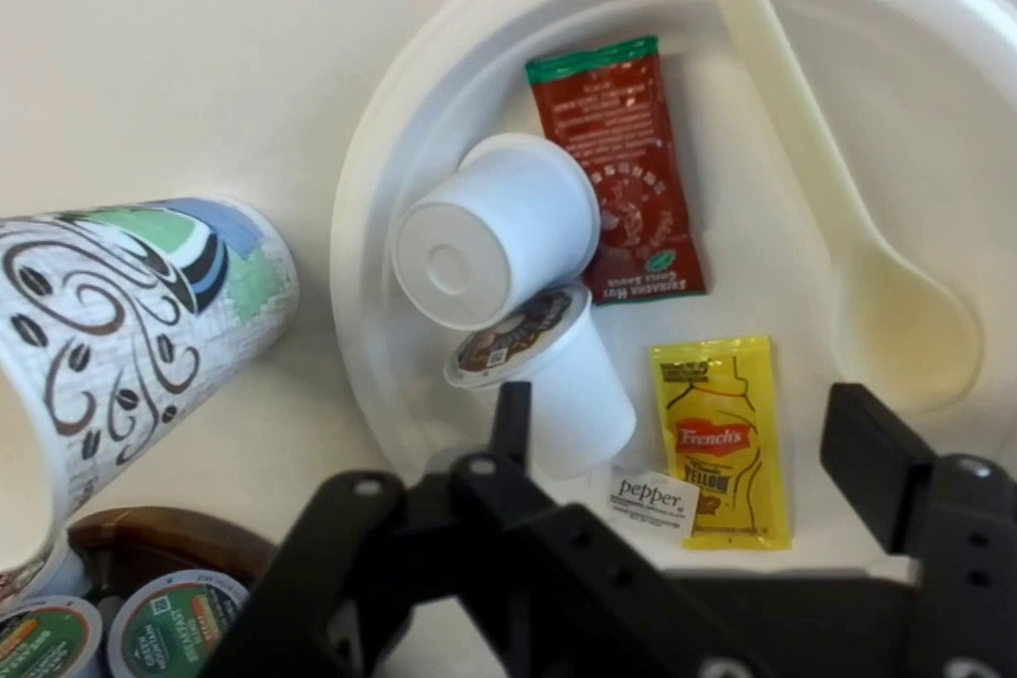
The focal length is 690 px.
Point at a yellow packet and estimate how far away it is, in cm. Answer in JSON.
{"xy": [729, 425], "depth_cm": 22.7}
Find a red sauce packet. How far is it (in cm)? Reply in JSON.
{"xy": [625, 178], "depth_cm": 20.1}
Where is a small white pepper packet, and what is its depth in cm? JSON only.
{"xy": [650, 499], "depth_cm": 24.6}
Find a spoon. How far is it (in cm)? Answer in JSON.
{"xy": [894, 319], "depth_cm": 20.1}
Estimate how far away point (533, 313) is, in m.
0.21
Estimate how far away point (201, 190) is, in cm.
24.9
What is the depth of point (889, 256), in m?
0.19
